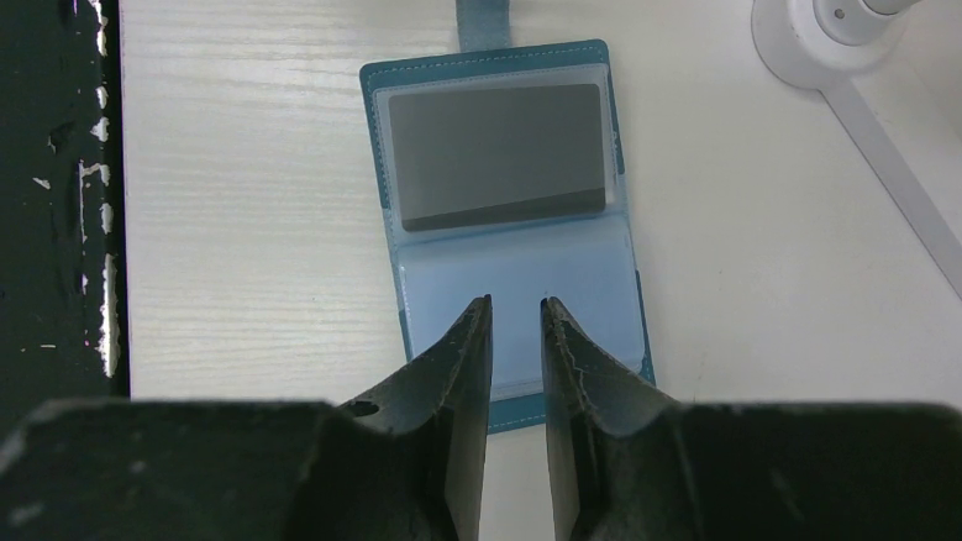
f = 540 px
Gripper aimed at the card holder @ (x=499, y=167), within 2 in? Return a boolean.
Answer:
true
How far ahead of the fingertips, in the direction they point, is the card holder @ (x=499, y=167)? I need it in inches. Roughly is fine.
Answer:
For the fingertips to be even with the card holder @ (x=499, y=167), the arm must advance 3 in.
